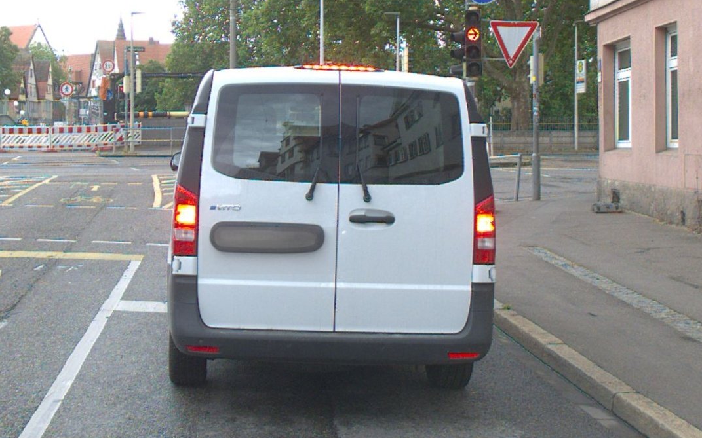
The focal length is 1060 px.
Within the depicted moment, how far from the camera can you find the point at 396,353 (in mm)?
5706

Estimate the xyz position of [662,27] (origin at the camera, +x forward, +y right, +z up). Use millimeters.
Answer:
(16612, 4820, 2843)

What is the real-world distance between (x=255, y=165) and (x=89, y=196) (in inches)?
603

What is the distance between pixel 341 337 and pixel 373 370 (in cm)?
121

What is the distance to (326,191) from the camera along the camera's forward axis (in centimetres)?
564

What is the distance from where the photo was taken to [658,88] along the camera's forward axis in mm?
16682

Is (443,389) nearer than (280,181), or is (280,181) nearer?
(280,181)

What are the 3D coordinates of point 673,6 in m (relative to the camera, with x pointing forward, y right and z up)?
(15.84, 4.77, 3.00)

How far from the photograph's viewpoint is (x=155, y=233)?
14.7 m

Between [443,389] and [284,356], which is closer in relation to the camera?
[284,356]

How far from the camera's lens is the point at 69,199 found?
64.5 ft

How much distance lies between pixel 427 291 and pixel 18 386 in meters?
2.57

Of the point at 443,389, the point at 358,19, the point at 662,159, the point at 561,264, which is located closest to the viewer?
the point at 443,389

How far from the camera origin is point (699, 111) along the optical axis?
15.1 metres

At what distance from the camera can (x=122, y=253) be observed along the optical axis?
12.5 meters

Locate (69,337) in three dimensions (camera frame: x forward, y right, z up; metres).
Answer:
(7.86, -2.10, -0.85)

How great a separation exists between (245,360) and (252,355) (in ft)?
0.20

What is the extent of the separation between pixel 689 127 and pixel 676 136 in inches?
48.0

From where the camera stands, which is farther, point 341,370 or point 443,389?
point 443,389

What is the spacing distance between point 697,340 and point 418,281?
3.20 m

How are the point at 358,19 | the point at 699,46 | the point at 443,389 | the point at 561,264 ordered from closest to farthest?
1. the point at 443,389
2. the point at 561,264
3. the point at 699,46
4. the point at 358,19

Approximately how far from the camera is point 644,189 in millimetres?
17497

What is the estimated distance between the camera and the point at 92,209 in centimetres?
1765
